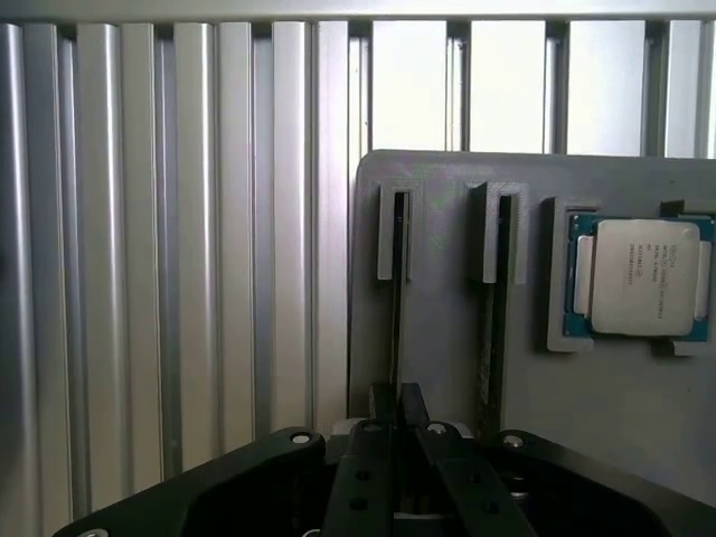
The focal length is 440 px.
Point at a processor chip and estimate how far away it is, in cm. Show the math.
Position in the image: (644, 276)
Opposite edges: (641, 334), (649, 219)
Size in the image = √((649 − 641)² + (334 − 219)²) = 115 px
Physical size ≈ 4.2 cm
Distance = focal length × physical size ÷ size in the image = 440 × 4.2 ÷ 115 = 16.1 cm
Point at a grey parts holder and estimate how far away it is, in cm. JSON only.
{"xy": [508, 229], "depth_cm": 14.9}
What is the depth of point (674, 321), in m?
0.159
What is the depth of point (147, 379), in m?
0.186
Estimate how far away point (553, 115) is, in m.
0.179
